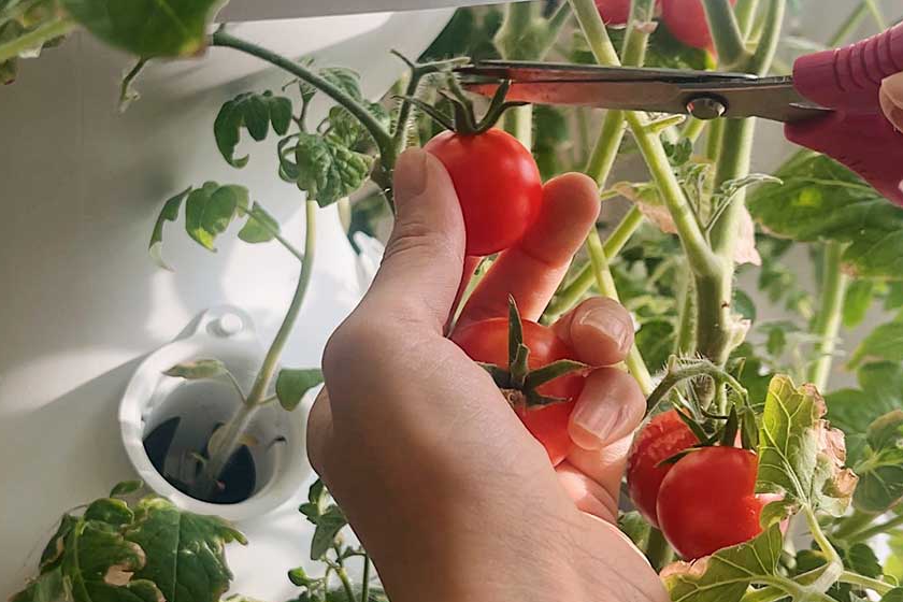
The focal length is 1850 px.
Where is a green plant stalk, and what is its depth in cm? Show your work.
Position in the image: (266, 368)
Opposite edges: (208, 500), (314, 203)
Apparent size = sqrt((314 - 208)^2 + (500 - 203)^2) = 315 px
Actual size ≈ 9.1 cm
Depth = focal length * actual size / apparent size = 1850 * 9.1 / 315 = 53.4 cm
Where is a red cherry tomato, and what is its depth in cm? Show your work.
Position in the image: (539, 358)
Opposite edges: (486, 319), (571, 443)
Apparent size = sqrt((571 - 486)^2 + (443 - 319)^2) = 150 px
Actual size ≈ 4.0 cm
Depth = focal length * actual size / apparent size = 1850 * 4.0 / 150 = 49.3 cm
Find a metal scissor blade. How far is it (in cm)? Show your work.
Position in the image: (642, 90)
Opposite edges: (456, 74), (822, 110)
Apparent size = sqrt((822 - 456)^2 + (110 - 74)^2) = 368 px
Actual size ≈ 9.9 cm
Depth = focal length * actual size / apparent size = 1850 * 9.9 / 368 = 49.8 cm
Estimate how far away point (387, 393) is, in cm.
43.7
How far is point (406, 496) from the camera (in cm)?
43.5
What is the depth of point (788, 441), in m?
0.45
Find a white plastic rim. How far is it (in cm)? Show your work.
Position in the image: (188, 393)
Opposite edges: (166, 346), (285, 506)
Apparent size = sqrt((285 - 166)^2 + (506 - 346)^2) = 199 px
Actual size ≈ 5.6 cm
Depth = focal length * actual size / apparent size = 1850 * 5.6 / 199 = 52.1 cm
